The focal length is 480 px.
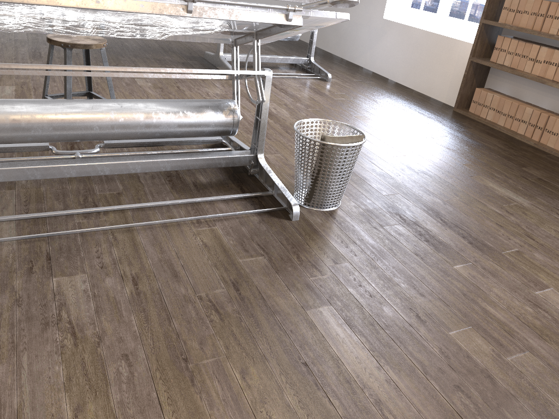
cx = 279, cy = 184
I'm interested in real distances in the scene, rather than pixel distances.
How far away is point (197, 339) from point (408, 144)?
2.41 metres

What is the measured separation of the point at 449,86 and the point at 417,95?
0.34m

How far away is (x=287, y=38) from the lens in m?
5.17

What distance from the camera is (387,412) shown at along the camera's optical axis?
52.6 inches

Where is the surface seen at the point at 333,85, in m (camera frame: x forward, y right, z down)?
(4.79, 0.53, -0.98)

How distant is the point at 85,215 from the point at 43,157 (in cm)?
52

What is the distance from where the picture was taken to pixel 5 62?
12.9ft

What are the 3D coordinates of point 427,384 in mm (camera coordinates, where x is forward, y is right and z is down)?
(1448, 442, 600)

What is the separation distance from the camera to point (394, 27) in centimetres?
532

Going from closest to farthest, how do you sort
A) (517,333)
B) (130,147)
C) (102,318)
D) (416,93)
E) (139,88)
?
(102,318) < (517,333) < (130,147) < (139,88) < (416,93)

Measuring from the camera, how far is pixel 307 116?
373 cm

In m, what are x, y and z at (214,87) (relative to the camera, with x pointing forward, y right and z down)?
(4.13, -0.55, -0.83)

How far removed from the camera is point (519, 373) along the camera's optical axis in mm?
1543

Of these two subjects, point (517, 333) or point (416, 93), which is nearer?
point (517, 333)

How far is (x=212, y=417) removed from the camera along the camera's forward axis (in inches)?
49.1

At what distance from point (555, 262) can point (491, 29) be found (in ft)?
9.04

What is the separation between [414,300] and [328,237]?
0.48 metres

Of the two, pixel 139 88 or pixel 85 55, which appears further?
pixel 139 88

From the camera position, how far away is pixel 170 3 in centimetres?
169

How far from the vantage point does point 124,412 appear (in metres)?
1.22

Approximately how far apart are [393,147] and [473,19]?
674 centimetres

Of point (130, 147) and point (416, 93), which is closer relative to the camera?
point (130, 147)

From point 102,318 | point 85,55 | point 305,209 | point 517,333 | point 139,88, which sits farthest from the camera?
point 139,88
